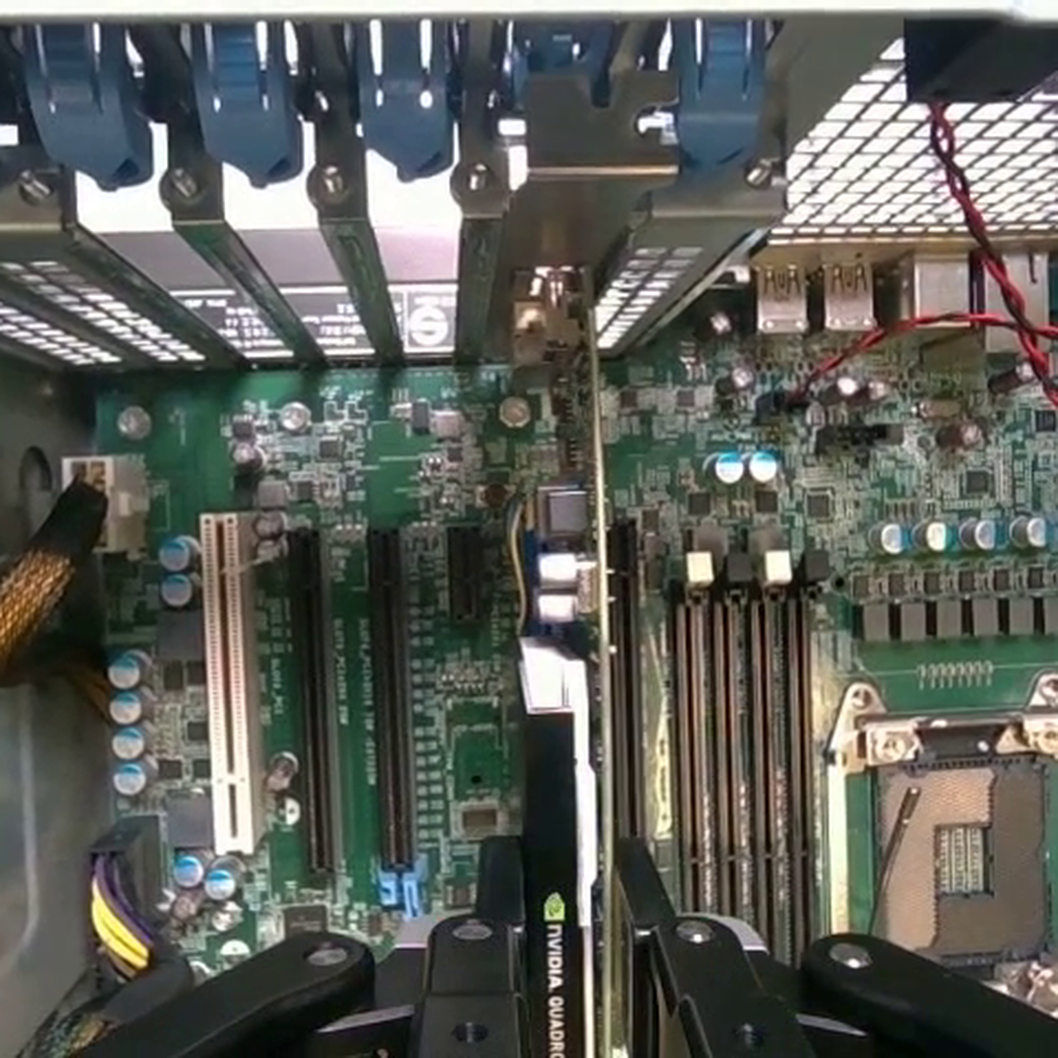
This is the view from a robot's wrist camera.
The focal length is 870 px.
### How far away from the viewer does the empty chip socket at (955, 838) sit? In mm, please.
approximately 241 millimetres

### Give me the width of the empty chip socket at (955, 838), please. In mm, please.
approximately 43 millimetres

